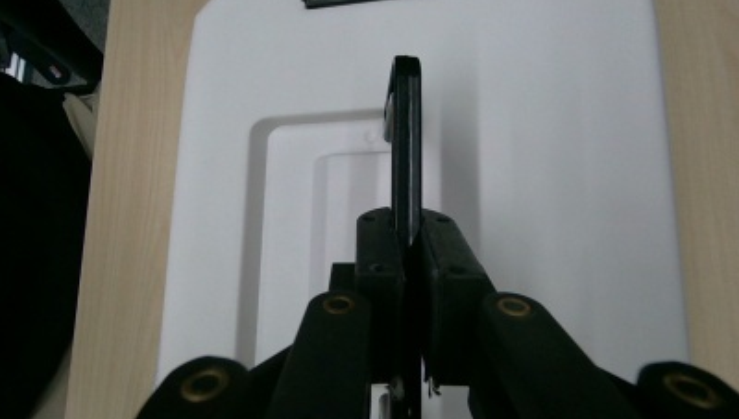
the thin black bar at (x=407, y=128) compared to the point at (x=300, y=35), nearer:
thin black bar at (x=407, y=128)
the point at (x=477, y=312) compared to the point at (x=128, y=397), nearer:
point at (x=477, y=312)
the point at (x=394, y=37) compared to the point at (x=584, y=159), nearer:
point at (x=584, y=159)
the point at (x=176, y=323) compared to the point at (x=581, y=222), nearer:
point at (x=581, y=222)
